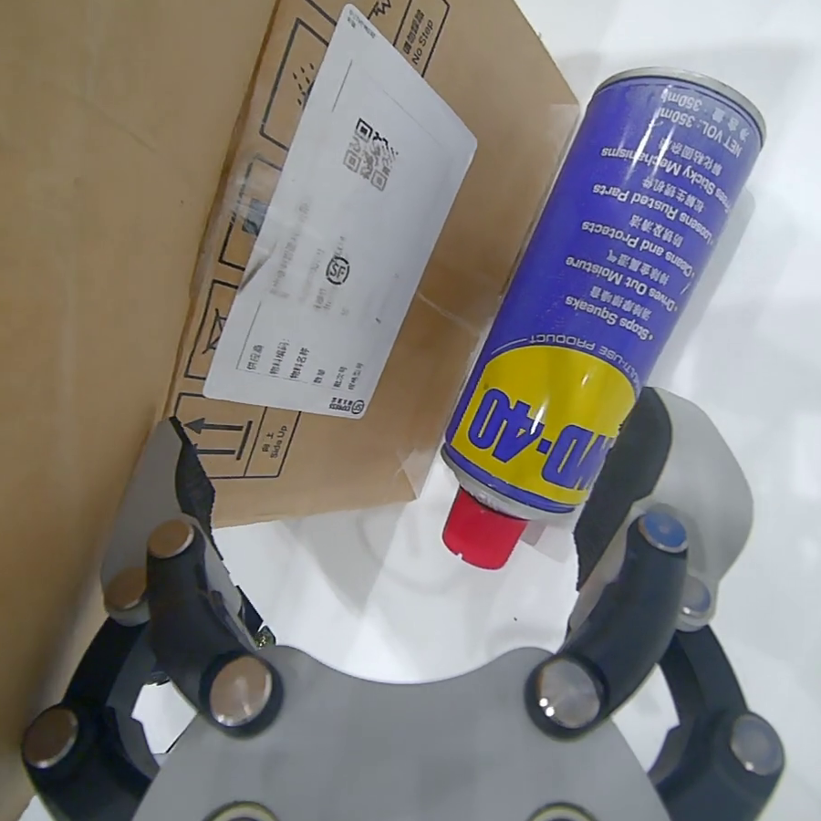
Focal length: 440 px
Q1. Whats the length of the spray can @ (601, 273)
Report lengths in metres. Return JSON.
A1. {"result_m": 0.207}

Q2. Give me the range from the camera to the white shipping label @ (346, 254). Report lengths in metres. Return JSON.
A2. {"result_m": 0.165}

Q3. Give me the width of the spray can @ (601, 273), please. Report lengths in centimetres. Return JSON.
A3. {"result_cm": 6.3}

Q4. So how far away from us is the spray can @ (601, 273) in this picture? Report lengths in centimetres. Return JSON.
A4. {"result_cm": 15.3}

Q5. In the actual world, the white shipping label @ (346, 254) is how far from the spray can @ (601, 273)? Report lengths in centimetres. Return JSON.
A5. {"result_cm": 9.3}

